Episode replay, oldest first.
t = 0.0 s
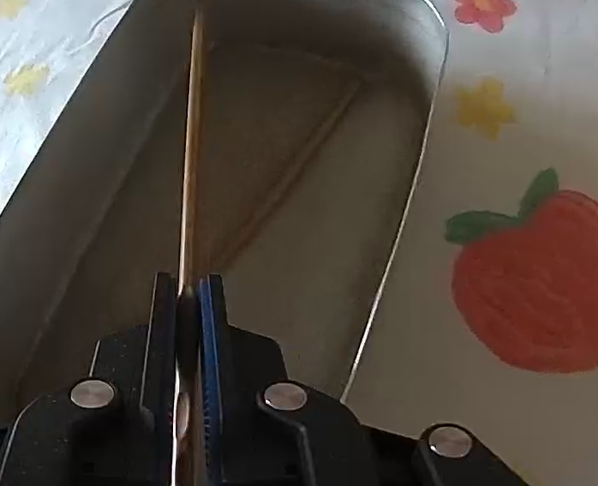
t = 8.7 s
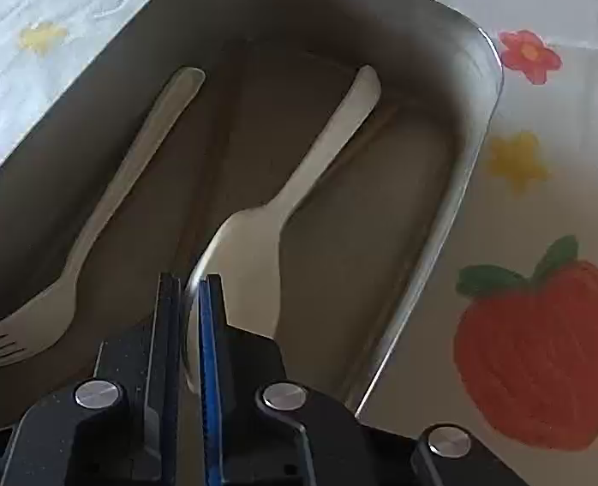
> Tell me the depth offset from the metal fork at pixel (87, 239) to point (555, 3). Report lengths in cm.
8.1
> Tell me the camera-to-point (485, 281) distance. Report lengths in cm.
19.2
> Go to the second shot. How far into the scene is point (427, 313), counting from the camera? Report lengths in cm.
18.6
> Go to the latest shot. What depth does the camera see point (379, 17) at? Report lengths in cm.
18.8
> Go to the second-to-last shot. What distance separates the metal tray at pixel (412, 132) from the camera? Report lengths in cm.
21.9
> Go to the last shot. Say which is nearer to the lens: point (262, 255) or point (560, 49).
point (262, 255)
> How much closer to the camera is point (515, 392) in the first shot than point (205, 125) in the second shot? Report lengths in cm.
3.2
